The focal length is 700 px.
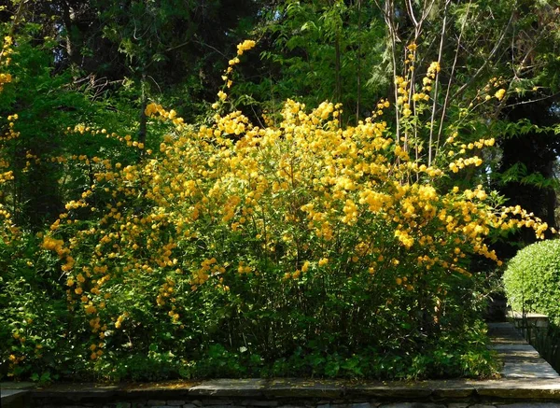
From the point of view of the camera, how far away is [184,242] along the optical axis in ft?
15.1

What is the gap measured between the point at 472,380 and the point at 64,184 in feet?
15.6

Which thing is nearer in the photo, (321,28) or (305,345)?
(305,345)

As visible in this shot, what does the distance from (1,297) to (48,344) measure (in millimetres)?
513

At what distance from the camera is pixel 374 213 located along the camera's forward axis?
4.40 metres

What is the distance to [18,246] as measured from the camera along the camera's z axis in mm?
4984

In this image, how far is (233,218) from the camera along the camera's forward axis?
179 inches

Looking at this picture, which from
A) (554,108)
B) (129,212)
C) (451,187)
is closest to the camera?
(129,212)

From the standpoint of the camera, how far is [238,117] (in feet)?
15.2

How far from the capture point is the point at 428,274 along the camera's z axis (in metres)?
4.62

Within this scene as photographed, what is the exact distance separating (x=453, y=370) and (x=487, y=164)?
18.2 ft

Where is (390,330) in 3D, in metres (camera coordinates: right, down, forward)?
(0.73, 0.83, 4.62)

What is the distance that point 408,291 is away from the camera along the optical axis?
4.61 meters

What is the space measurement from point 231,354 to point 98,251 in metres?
1.16

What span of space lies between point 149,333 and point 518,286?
4.66 m

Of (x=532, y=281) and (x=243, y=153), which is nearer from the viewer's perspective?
(x=243, y=153)

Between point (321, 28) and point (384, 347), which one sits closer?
point (384, 347)

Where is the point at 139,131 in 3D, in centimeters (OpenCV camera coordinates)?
(-147, -76, 730)

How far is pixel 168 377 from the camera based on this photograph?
14.6 feet

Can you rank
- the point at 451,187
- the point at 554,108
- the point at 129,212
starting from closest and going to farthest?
the point at 129,212, the point at 451,187, the point at 554,108

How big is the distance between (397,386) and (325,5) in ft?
15.5

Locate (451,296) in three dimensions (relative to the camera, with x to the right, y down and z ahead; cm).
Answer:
(123, 66, 501)

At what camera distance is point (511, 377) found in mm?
4246
